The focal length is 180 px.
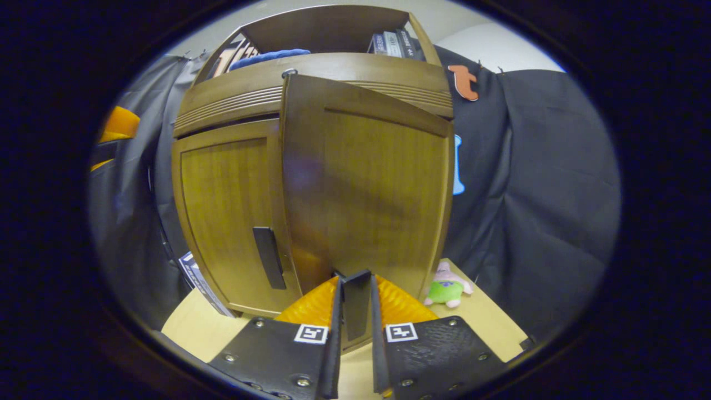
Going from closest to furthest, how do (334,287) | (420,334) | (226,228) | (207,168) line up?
(420,334), (334,287), (207,168), (226,228)

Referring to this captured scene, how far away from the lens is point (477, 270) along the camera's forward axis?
0.832 metres

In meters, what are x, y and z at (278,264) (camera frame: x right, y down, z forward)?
(-0.130, 0.113, 0.261)

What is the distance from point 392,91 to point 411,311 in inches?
11.37

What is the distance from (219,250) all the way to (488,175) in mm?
1025

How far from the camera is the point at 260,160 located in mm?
229

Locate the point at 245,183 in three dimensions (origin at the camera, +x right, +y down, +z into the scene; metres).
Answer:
(-0.171, -0.037, 0.237)

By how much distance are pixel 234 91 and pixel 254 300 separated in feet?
1.593

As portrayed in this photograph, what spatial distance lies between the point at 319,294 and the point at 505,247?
3.438 feet

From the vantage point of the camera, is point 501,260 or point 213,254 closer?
point 213,254

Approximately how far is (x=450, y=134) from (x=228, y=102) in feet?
1.215

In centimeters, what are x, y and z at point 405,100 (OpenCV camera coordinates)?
(7.3, -17.3, 21.2)

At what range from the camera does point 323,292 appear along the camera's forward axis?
0.380ft

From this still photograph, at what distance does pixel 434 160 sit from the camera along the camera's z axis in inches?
9.87

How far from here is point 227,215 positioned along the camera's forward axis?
0.249 meters

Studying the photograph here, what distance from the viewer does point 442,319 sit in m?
0.066

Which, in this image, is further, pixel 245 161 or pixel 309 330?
pixel 245 161

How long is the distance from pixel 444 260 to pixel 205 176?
3.036ft

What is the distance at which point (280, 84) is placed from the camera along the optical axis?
0.189 meters

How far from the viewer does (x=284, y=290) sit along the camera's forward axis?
0.310 meters

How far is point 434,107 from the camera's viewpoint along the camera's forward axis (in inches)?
8.54

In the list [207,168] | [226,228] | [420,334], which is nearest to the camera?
[420,334]
